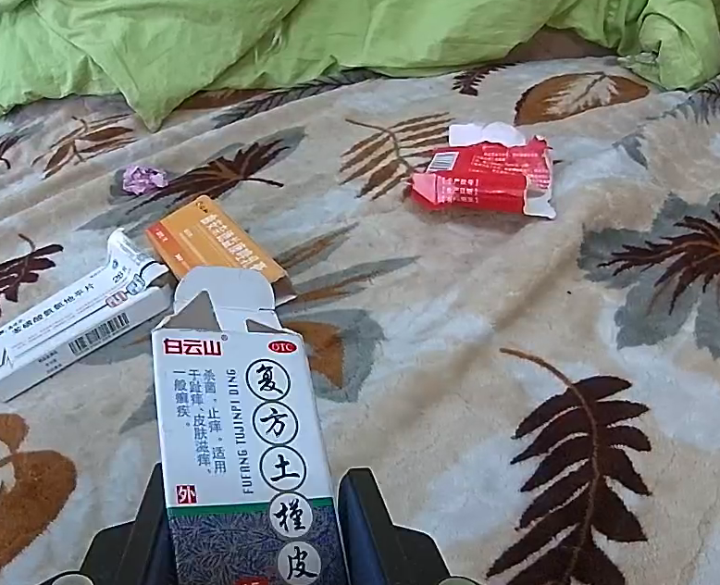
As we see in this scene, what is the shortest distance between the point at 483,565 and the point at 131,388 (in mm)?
183

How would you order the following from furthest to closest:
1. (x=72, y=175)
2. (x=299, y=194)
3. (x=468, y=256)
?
(x=72, y=175), (x=299, y=194), (x=468, y=256)

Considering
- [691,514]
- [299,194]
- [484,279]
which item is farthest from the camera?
[299,194]

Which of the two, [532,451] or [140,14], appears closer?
[532,451]

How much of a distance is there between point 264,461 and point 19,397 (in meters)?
0.22

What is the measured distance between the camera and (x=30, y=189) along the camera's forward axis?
443 mm

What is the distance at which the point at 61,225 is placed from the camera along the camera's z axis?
0.39m

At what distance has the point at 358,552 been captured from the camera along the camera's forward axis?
0.09 metres

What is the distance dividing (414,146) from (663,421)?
11.00 inches

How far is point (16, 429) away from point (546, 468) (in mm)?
246

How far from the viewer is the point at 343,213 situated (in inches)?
14.00

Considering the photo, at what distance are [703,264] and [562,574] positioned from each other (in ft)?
0.66

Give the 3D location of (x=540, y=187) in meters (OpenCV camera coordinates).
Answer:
(0.108, -0.062, 0.323)

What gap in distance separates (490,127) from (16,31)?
0.55 m

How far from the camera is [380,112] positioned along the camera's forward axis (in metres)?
0.48

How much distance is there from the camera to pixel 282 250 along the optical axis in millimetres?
334

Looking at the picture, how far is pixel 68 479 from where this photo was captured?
0.21 metres

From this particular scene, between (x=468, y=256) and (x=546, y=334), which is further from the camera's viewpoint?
(x=468, y=256)

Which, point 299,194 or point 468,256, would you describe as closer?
point 468,256

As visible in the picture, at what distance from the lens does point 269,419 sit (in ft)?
0.36

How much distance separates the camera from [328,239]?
0.34 m

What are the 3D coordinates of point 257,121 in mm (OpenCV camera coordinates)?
(-88, -154, 490)

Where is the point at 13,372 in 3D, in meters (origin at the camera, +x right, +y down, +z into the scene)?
(-0.181, 0.041, 0.257)
